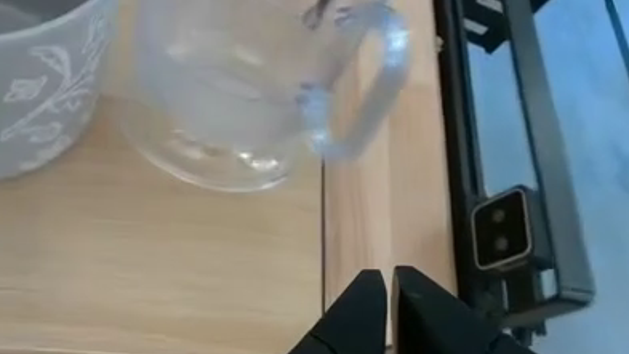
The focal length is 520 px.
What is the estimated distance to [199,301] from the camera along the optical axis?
0.207 meters

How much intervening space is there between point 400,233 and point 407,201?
0.024 metres

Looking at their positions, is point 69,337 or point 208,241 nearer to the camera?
point 69,337

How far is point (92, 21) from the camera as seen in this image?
0.144m

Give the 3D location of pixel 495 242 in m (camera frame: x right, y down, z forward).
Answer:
(0.107, 0.039, 0.302)

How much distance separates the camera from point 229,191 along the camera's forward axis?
0.770 feet

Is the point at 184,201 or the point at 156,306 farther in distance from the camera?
the point at 184,201

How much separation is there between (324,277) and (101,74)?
0.128m

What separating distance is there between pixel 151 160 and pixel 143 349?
8.0 cm

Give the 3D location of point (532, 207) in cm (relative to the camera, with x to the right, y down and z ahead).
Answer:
(12.5, 1.8, 29.3)

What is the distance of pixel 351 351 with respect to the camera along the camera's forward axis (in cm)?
6.8

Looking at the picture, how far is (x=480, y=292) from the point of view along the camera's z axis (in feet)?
1.016

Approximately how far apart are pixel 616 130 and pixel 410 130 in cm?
200.5

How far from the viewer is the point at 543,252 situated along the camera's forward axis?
0.282 metres

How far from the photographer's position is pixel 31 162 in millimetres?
191

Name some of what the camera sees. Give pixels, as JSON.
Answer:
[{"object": "glass", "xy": [237, 55]}]

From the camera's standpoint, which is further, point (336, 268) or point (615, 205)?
point (615, 205)

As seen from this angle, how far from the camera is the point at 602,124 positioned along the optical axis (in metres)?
1.989
